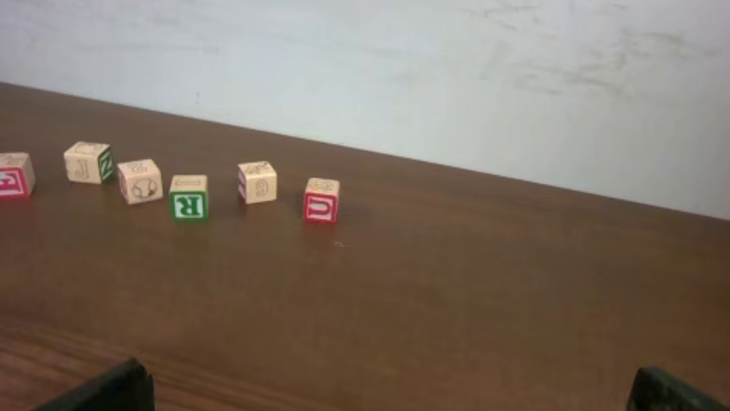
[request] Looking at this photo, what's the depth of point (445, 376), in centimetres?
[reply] That's 32.5 centimetres.
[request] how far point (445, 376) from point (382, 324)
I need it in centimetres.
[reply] Straight line: 6.1 centimetres.
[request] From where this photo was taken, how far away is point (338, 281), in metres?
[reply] 0.402 metres from the camera.
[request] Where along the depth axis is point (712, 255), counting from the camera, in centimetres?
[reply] Estimated at 50.6 centimetres.
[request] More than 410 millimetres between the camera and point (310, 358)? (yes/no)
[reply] no
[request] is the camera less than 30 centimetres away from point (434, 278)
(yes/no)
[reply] no
